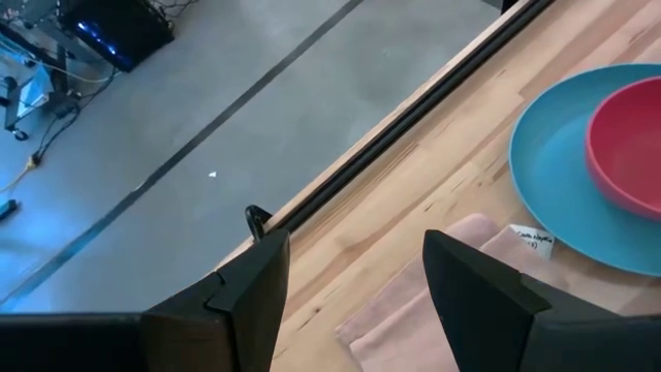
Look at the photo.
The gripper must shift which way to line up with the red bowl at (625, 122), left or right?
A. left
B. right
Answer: B
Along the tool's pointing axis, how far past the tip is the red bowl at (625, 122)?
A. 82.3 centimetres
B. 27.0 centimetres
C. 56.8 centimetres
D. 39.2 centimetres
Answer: B
